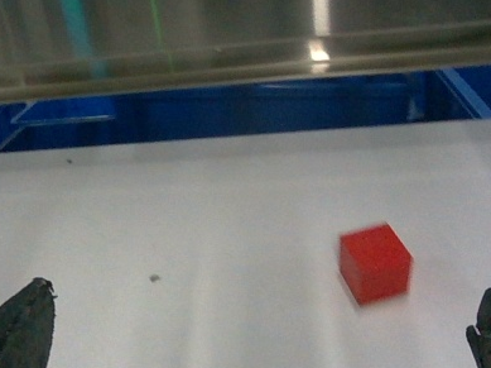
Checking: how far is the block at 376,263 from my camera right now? 0.319 meters
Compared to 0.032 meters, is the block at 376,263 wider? yes
